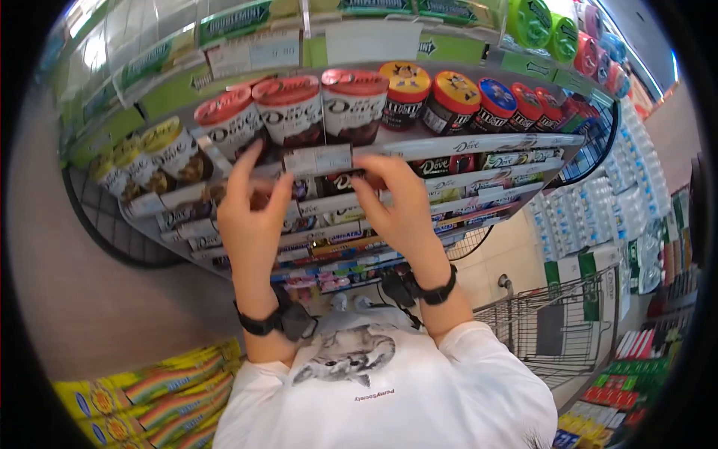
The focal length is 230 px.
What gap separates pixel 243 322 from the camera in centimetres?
24.1

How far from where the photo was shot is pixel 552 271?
50.23 inches

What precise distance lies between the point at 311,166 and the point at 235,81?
12.6cm

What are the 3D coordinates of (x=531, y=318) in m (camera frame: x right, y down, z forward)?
(0.904, 0.561, 0.840)

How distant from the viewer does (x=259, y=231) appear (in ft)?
0.648

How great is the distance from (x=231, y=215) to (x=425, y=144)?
0.234m

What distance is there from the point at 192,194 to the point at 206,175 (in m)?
0.032

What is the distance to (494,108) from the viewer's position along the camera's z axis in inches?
9.31

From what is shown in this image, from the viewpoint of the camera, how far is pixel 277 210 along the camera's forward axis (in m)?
0.204

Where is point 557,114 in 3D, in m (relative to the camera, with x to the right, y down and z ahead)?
(0.341, -0.165, 0.253)

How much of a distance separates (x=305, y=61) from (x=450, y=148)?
206 mm

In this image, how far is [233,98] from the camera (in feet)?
0.522

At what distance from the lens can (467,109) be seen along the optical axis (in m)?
0.230

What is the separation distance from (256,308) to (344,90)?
0.801 feet

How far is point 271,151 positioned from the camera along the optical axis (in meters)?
0.257

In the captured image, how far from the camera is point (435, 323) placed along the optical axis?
0.324 metres

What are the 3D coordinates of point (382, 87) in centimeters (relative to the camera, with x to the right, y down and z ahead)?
(2.2, -10.8, 18.0)

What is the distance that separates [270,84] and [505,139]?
0.316 m
